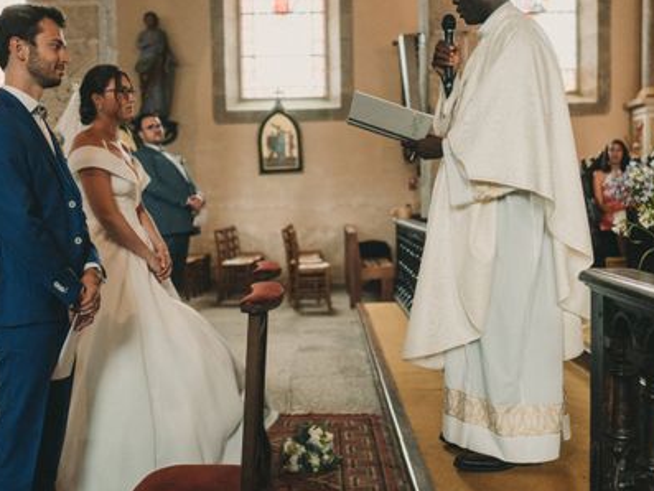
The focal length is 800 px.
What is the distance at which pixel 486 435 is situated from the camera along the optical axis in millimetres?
2811

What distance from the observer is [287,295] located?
936 centimetres

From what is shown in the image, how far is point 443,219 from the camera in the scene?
2.88 metres

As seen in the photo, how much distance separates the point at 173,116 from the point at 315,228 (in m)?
2.39

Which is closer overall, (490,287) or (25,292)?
(25,292)

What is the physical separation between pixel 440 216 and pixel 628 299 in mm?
1207

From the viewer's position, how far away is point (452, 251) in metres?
2.86

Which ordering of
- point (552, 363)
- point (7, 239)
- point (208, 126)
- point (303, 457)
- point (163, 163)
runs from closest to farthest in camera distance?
1. point (7, 239)
2. point (552, 363)
3. point (303, 457)
4. point (163, 163)
5. point (208, 126)

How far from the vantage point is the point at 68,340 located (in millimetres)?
2459

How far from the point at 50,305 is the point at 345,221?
28.1ft

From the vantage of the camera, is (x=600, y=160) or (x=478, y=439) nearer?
(x=478, y=439)

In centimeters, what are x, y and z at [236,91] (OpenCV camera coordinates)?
(-123, -209, 1082)

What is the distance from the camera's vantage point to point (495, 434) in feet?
9.14

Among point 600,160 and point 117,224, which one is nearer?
point 117,224

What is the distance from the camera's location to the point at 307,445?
3445mm

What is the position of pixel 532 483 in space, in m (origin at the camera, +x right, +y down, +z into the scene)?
(0.70, 0.82, 2.79)

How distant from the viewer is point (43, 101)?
6.08m

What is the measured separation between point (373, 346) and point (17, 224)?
3606 millimetres

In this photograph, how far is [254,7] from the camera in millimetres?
10935

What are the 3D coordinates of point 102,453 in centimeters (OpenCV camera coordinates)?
(-82, 76, 292)

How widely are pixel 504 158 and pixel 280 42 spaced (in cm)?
874

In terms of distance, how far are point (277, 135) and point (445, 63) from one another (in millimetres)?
7830

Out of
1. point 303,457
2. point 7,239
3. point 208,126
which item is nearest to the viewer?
point 7,239
